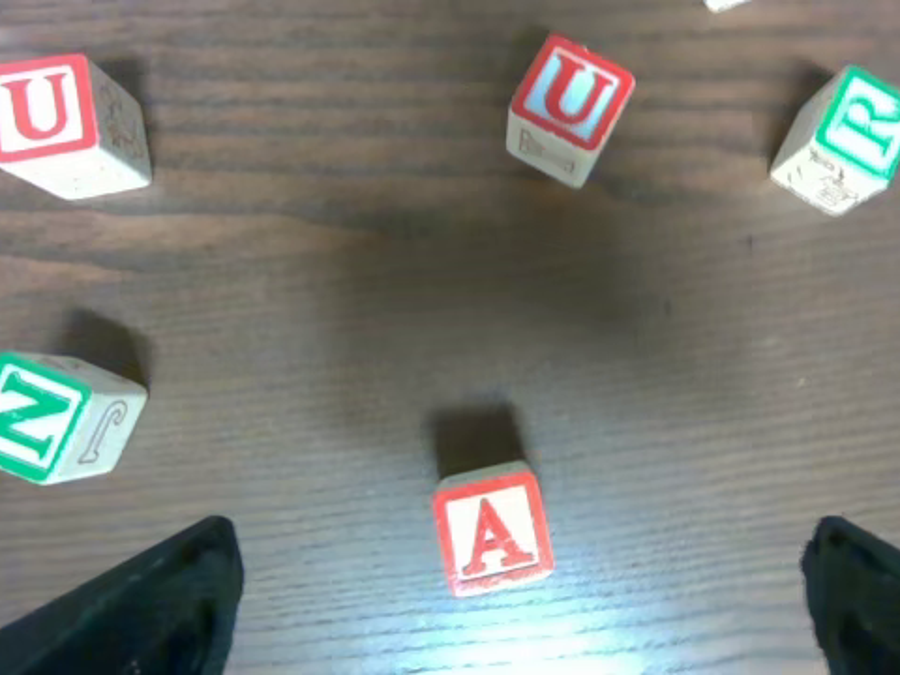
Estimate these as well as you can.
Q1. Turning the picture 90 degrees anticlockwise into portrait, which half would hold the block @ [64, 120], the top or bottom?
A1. Bottom

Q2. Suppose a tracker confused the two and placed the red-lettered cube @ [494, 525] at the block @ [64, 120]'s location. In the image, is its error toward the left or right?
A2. Left

